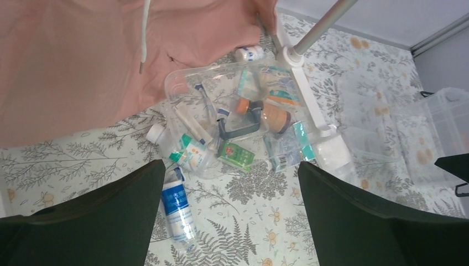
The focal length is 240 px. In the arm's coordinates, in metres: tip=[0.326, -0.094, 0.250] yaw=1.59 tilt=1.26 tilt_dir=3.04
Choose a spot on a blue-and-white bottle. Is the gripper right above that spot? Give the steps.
Blue-and-white bottle: at (176, 208)
Spot straight below the gripper: (177, 198)
Offset right in the picture ≈ 0.000 m
Offset up in the picture ≈ -0.012 m
Picture right, in the arm's axes = (cos(yaw), sin(yaw)) = (cos(1.59), sin(1.59)) = (-0.019, 1.000)
Picture up, in the arm's axes = (-sin(yaw), cos(yaw)) = (-1.000, -0.019)
Move = offset right × picture right + offset up × picture up = 0.000 × (-0.019, 1.000) + (-0.012) × (-1.000, -0.019) = (0.012, 0.000) m
Target = tip + move = (0.326, -0.094) + (0.012, 0.000) = (0.338, -0.094) m
Length of the move = √(0.012² + 0.000²) = 0.012 m
Lined up (within 0.02 m)? 0.012 < 0.02, so yes
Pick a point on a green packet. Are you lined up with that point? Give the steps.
Green packet: at (234, 155)
Spot straight below the gripper: (177, 198)
Offset right in the picture ≈ 0.089 m
Offset up in the picture ≈ 0.075 m
Picture right, in the arm's axes = (cos(yaw), sin(yaw)) = (cos(1.59), sin(1.59)) = (-0.019, 1.000)
Picture up, in the arm's axes = (-sin(yaw), cos(yaw)) = (-1.000, -0.019)
Move = offset right × picture right + offset up × picture up = 0.089 × (-0.019, 1.000) + 0.075 × (-1.000, -0.019) = (-0.077, 0.088) m
Target = tip + move = (0.326, -0.094) + (-0.077, 0.088) = (0.249, -0.006) m
Length of the move = √((-0.077)² + 0.088²) = 0.117 m
Lined up (within 0.02 m)? 0.117 ≥ 0.02, so no
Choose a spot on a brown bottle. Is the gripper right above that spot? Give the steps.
Brown bottle: at (274, 116)
Spot straight below the gripper: (177, 198)
Offset right in the picture ≈ 0.154 m
Offset up in the picture ≈ 0.148 m
Picture right, in the arm's axes = (cos(yaw), sin(yaw)) = (cos(1.59), sin(1.59)) = (-0.019, 1.000)
Picture up, in the arm's axes = (-sin(yaw), cos(yaw)) = (-1.000, -0.019)
Move = offset right × picture right + offset up × picture up = 0.154 × (-0.019, 1.000) + 0.148 × (-1.000, -0.019) = (-0.151, 0.151) m
Target = tip + move = (0.326, -0.094) + (-0.151, 0.151) = (0.175, 0.057) m
Length of the move = √((-0.151)² + 0.151²) = 0.214 m
Lined up (within 0.02 m)? 0.214 ≥ 0.02, so no
